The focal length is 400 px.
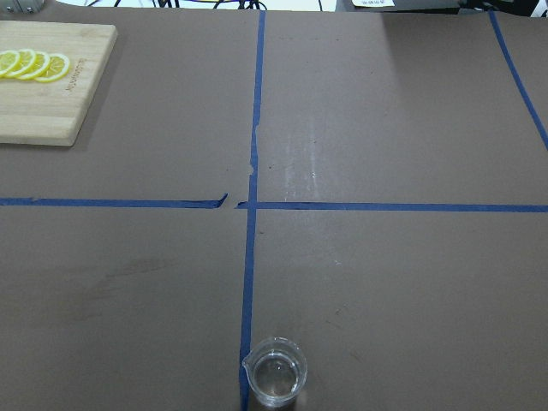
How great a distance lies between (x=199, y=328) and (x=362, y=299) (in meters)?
0.17

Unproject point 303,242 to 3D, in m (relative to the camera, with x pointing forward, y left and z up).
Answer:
(0.451, -0.032, -0.044)

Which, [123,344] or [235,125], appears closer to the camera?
[123,344]

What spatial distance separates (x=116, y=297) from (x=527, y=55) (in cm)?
70.8

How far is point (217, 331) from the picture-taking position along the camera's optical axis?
39.6cm

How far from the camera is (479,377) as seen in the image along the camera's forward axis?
1.245 feet

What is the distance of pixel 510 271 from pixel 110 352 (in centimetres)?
43.1

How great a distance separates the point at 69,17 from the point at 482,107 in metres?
0.67

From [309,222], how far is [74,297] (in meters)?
0.27

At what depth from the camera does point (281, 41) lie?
644 millimetres

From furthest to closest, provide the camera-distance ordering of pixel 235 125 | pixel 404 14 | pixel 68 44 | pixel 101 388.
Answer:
pixel 404 14, pixel 68 44, pixel 235 125, pixel 101 388

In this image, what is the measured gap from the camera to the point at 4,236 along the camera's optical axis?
1.460 ft

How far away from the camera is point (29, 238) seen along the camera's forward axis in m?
0.45

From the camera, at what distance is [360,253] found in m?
0.45

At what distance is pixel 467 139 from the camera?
1.778 ft

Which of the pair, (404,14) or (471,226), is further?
(404,14)

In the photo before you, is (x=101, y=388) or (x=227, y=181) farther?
(x=227, y=181)

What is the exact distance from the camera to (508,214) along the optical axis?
47.9 centimetres

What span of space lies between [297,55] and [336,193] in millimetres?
265

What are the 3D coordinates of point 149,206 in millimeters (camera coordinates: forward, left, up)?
(472, 150, -3)

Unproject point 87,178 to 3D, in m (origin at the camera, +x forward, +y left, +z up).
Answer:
(0.490, 0.232, 0.032)

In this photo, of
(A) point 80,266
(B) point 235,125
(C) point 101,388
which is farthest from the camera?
(B) point 235,125

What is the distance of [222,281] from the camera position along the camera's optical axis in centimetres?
42.4
